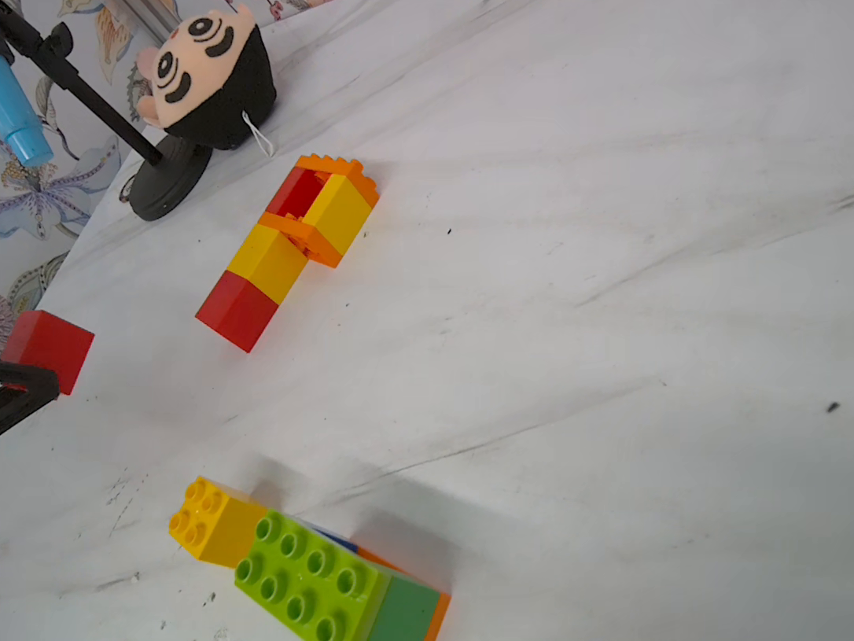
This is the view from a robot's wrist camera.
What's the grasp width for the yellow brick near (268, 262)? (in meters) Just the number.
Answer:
0.042
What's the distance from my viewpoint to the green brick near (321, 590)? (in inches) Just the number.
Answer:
7.6
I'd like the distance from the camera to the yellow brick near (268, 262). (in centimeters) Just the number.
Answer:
36.1
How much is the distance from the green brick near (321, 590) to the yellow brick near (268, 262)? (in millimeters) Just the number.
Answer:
234
